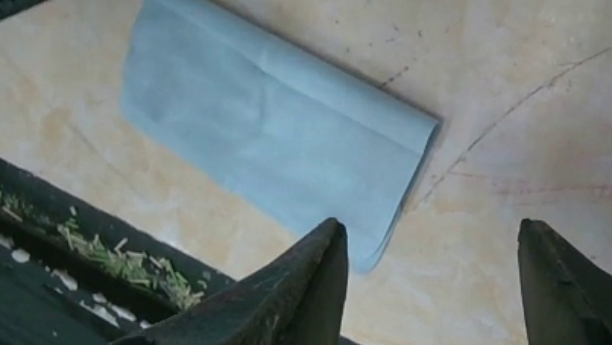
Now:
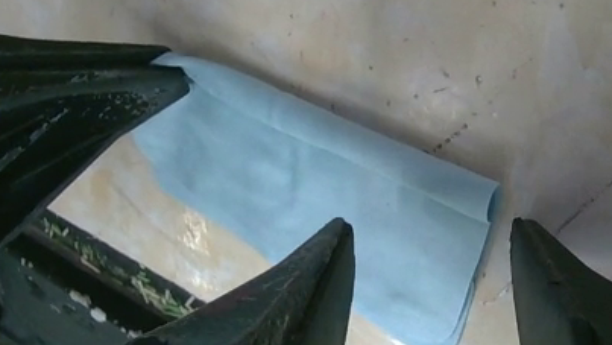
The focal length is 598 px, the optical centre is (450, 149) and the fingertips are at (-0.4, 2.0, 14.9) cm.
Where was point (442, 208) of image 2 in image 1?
[386, 141]
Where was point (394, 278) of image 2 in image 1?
[334, 203]
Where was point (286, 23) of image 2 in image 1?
out of view
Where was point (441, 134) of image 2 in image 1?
[387, 74]
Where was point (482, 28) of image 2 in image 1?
out of view
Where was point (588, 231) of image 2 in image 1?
[490, 147]
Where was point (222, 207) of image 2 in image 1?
[184, 138]
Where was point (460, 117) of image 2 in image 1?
[404, 61]
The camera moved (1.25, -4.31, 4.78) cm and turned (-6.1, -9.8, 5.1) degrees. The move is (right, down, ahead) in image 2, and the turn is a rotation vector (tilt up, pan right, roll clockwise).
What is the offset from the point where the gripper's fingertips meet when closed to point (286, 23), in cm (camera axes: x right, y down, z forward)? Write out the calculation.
In image 1: out of view, so can't triangulate
Estimated depth ≈ 17.1 cm
Right of the camera = (x - centre x) * depth / focal length = (286 - 450) * 17.1 / 598 = -4.7 cm
Down from the camera = (y - centre y) * depth / focal length = (23 - 149) * 17.1 / 598 = -3.6 cm
From the fingertips = (right, down, depth) - fingertips = (-4.7, -3.6, 17.1) - (-0.4, 2.0, 14.9) = (-4.3, -5.6, 2.2) cm
Between the fingers? no
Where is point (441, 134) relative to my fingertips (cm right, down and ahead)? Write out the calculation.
In image 1: (387, 74)
Lens distortion: small
Corrected for the turn = (387, 74) rotated by (6.1, 9.8, -5.1) degrees = (480, 10)
Disparity in y = 10 - 134 = -124 px
Pixels from centre = 10 - 149 = -139 px
Depth = (focal length * move down - pixels from centre * move ahead) / disparity = (598 * (-4.31) - (-139) * 4.78) / (-124) = (-2577.38 - (-664.42)) / (-124) = -1912.96 / (-124) = 15.4 cm
Right of the camera = (x - centre x) * depth / focal length = (441 - 450) * 15.4 / 598 = -0.2 cm
Down from the camera = (y - centre y) * depth / focal length = (134 - 149) * 15.4 / 598 = -0.4 cm
From the fingertips = (right, down, depth) - fingertips = (-0.2, -0.4, 15.4) - (-0.4, 2.0, 14.9) = (0.2, -2.4, 0.5) cm
Between the fingers? no
